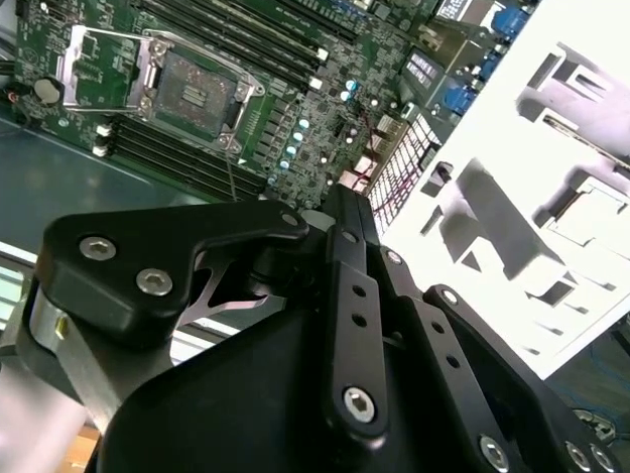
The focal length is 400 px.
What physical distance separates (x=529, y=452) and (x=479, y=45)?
194mm

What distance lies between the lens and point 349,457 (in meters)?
0.059

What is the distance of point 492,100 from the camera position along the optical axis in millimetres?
181

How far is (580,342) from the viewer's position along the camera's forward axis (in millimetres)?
491

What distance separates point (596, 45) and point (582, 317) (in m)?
0.309

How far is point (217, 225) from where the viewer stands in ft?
0.316

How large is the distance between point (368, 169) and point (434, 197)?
0.418 feet

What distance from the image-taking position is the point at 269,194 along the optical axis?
0.364 metres

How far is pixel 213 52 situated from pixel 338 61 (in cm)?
9.9

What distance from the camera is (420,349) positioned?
8.6 cm

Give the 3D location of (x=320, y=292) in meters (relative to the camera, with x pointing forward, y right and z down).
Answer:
(0.097, 0.001, 0.014)

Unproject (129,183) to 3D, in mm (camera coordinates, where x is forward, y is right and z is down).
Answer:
(357, -166, -48)

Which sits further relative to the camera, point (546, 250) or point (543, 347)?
point (543, 347)

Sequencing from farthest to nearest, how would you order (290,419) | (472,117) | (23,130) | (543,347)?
(543,347) → (23,130) → (472,117) → (290,419)

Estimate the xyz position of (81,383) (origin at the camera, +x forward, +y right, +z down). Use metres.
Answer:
(0.071, -0.042, 0.026)

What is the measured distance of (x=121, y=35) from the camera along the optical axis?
0.306 metres

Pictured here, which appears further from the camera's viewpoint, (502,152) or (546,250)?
(502,152)

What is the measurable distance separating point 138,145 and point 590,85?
37.9cm

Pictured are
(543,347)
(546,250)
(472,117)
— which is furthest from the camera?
(543,347)

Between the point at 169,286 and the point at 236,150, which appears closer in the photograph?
the point at 169,286

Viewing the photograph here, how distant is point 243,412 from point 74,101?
0.304 meters

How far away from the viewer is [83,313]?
7.0 centimetres

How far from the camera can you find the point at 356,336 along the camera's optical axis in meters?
0.078
